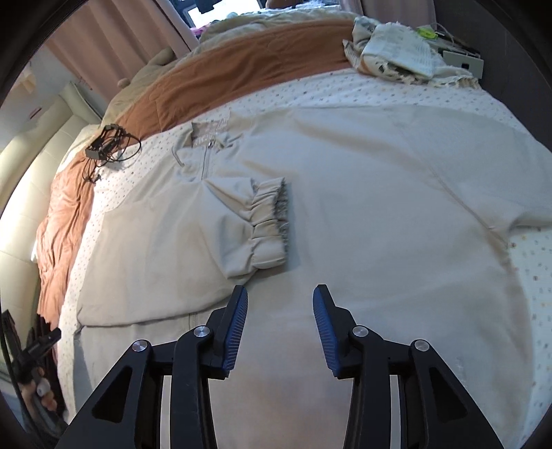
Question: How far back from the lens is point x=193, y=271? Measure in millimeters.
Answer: That's 239 mm.

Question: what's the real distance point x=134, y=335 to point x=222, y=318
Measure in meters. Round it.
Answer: It comes to 0.24 m.

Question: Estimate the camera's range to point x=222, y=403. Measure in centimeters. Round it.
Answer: Around 15 cm.

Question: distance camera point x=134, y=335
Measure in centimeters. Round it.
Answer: About 22 cm from the camera.

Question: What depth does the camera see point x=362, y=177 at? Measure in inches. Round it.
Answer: Around 9 in.

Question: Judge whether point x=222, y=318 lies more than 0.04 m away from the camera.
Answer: yes

